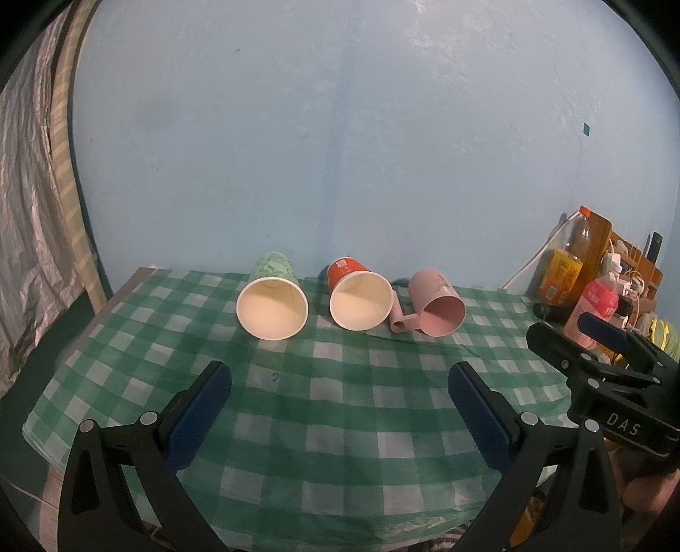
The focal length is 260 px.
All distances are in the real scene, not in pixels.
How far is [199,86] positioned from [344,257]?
39.1cm

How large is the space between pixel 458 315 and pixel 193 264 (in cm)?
46.3

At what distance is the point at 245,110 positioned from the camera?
31.0 cm

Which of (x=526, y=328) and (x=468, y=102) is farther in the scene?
(x=526, y=328)

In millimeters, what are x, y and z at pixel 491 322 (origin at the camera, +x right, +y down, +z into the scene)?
(285, 69, 421)

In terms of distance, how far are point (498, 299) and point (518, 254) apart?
115mm

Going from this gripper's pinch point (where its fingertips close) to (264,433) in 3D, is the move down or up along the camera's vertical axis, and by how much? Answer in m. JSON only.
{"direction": "down", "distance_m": 0.103}

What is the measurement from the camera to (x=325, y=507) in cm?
15.5

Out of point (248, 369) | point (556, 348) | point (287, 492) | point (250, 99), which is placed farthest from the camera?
point (250, 99)

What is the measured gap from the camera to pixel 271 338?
318mm

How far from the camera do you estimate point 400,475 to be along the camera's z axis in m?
0.187

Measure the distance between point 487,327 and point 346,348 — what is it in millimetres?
269

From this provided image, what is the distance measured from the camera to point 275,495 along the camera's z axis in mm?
158

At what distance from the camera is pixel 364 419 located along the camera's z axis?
0.787 ft

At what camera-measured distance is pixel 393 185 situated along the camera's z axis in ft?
1.298

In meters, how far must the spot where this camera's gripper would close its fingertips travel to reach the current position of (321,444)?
0.137

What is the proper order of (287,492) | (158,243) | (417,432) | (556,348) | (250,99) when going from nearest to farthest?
(556,348)
(287,492)
(417,432)
(250,99)
(158,243)

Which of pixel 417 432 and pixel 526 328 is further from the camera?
pixel 526 328

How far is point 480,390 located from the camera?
0.268 feet

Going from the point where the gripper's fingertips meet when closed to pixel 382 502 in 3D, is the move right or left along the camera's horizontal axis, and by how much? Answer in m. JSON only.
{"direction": "right", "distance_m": 0.038}

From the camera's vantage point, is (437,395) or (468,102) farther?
(468,102)

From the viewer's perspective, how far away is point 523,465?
0.042 metres

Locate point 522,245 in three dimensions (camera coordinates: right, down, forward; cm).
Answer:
(41.0, -9.0, 47.1)

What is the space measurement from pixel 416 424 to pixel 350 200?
1.097ft

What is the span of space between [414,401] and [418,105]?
1.375 feet

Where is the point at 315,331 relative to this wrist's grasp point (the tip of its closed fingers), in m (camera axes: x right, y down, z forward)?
(-0.030, 0.027, 0.216)

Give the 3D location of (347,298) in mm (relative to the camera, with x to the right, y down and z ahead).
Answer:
(13, 18, 375)
